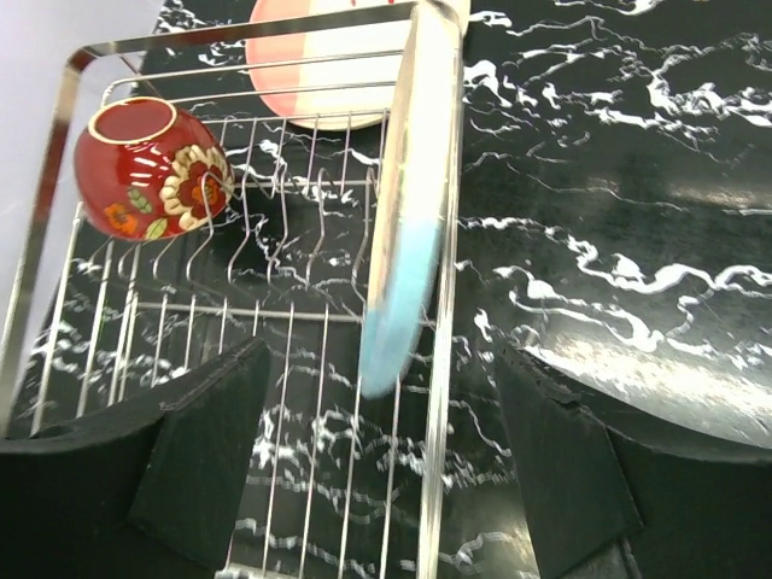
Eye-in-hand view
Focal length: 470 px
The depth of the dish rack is 43.6 cm.
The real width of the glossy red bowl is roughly 10.1 cm.
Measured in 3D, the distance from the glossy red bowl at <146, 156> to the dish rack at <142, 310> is 17.3 cm.
